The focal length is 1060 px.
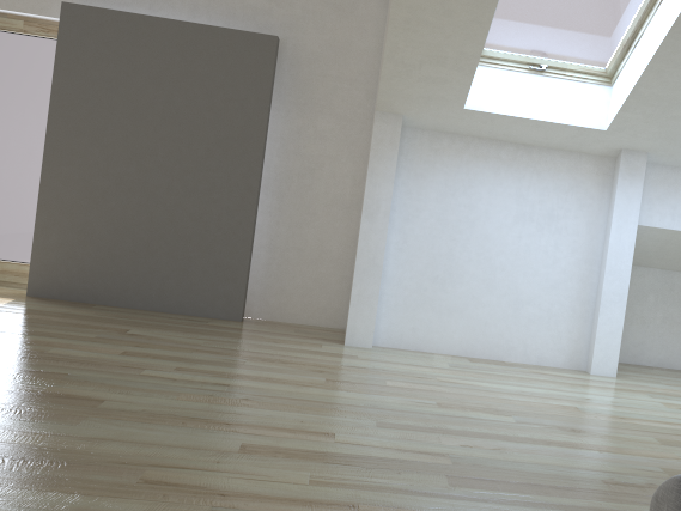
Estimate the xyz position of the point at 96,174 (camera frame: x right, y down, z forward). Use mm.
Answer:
(-1829, -617, 8494)

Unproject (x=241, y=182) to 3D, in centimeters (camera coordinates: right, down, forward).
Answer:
(-75, -57, 849)

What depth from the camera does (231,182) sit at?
8.49 meters

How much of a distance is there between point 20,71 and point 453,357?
4.17m

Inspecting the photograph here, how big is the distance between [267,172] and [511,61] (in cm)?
232

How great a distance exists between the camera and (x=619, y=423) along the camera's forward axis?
5.83 metres

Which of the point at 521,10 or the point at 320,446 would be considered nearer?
the point at 320,446

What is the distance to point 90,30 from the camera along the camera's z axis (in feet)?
27.7

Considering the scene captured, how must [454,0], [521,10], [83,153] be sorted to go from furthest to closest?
[83,153] > [521,10] > [454,0]

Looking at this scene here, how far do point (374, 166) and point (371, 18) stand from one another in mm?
1604

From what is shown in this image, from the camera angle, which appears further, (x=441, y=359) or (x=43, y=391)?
(x=441, y=359)

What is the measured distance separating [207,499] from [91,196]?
5.32 metres

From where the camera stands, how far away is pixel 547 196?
26.0ft

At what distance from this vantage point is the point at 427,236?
796cm

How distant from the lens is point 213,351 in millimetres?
6805

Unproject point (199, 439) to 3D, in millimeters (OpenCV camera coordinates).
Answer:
(-554, 736, 4369)

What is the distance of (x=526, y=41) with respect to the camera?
7.28 meters

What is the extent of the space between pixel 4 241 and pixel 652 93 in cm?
529

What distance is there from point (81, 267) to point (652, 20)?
4661 millimetres

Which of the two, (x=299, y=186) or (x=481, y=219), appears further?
(x=299, y=186)

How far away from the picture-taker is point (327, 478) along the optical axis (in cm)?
396

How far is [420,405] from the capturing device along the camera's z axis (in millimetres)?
5705

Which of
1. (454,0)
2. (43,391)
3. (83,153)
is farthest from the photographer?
(83,153)
